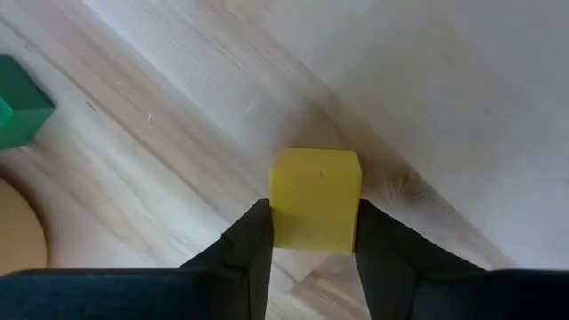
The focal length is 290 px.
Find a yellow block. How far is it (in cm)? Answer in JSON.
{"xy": [315, 174], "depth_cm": 9.2}
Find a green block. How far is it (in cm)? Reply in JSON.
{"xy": [27, 106], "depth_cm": 12.7}
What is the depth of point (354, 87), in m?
0.111
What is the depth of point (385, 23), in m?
0.103
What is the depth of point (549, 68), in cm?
9.9
